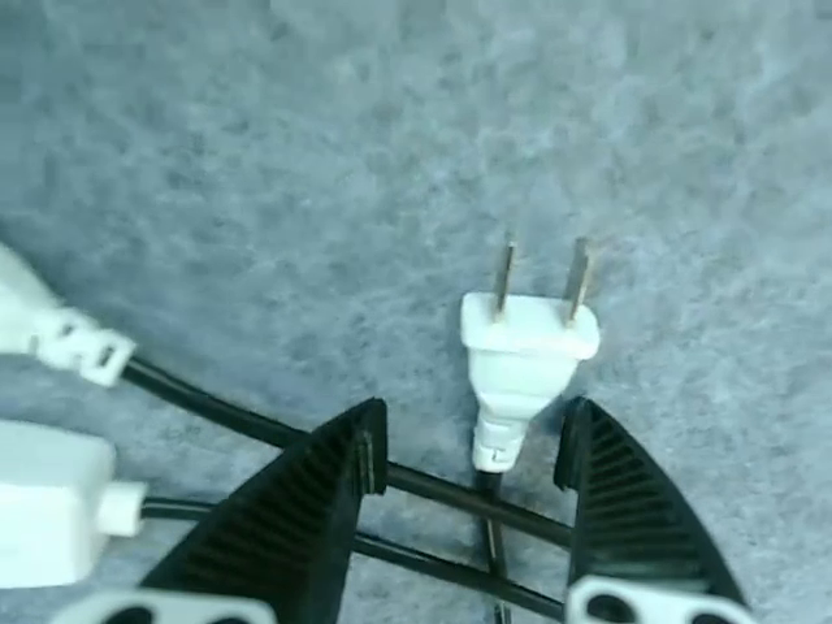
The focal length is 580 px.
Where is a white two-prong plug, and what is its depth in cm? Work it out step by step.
Pixel: (527, 343)
Endpoints: (469, 360), (597, 348)
Apparent size = √((597 - 469)² + (360 - 348)²) = 129 px
True size ≈ 2.3 cm
Distance = focal length · true size / apparent size = 580 · 2.3 / 129 = 10.3 cm
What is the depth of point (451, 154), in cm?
10.0
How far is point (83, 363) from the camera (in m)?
0.10
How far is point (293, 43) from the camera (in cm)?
9.1
